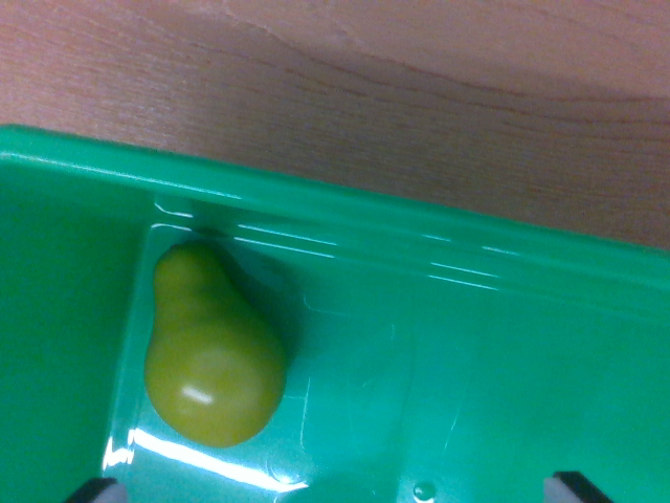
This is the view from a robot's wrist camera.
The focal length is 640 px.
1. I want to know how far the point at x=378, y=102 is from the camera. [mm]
Around 331 millimeters.
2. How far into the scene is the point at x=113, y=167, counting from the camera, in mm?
Around 205 millimeters.
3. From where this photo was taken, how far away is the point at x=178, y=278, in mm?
Around 306 millimeters.
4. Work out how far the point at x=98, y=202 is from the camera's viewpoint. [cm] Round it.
Around 27 centimeters.
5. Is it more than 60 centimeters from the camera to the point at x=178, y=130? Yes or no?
No.
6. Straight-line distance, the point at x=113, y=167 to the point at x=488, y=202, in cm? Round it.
Around 20 centimeters.
